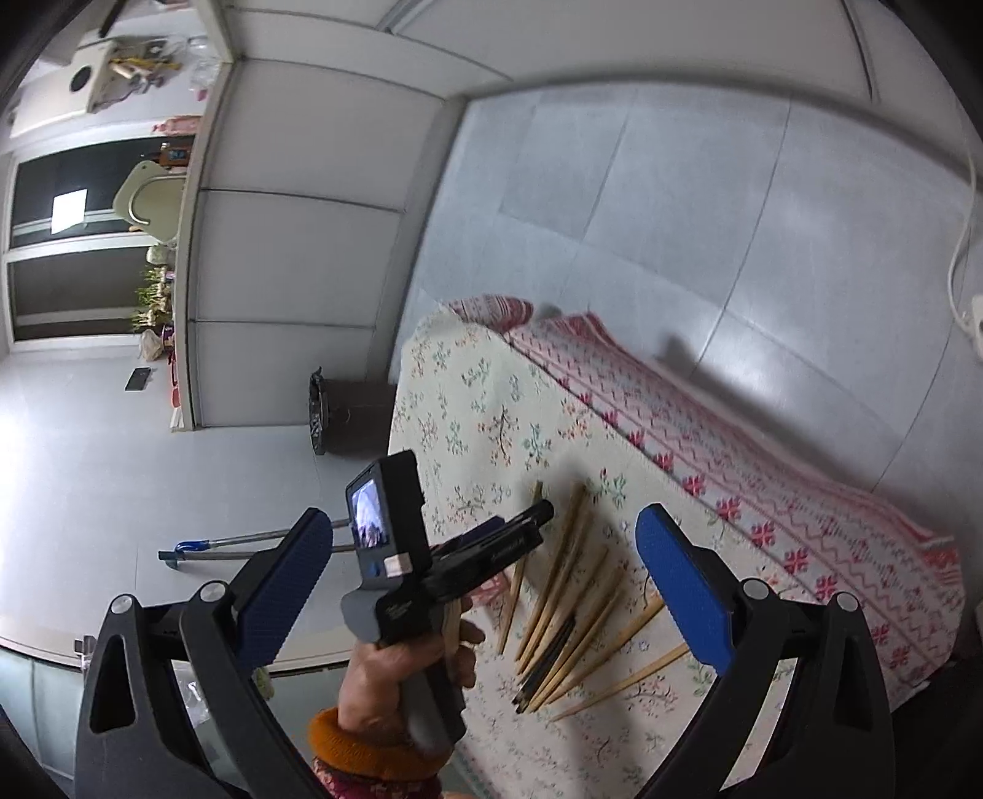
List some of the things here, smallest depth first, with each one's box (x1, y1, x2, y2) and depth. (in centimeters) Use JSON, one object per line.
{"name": "wooden chopstick", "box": [547, 597, 665, 704], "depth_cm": 23.8}
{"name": "wooden chopstick", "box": [515, 483, 587, 661], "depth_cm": 29.4}
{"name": "wooden chopstick", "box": [518, 511, 593, 673], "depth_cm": 30.5}
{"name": "wooden chopstick", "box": [530, 584, 621, 712], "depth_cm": 30.6}
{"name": "black trash bin", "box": [309, 368, 396, 459], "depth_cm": 110.5}

